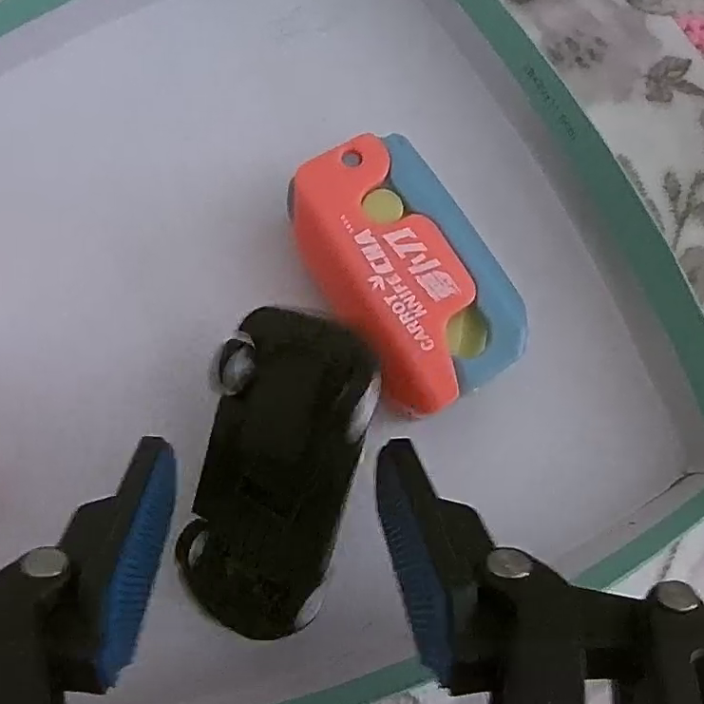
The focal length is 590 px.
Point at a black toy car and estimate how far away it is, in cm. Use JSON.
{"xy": [275, 476], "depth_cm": 11.6}
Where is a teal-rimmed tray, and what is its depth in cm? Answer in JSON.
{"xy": [536, 75], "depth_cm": 14.6}
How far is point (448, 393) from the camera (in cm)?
12.5
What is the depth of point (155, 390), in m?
0.155
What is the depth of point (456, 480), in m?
0.140
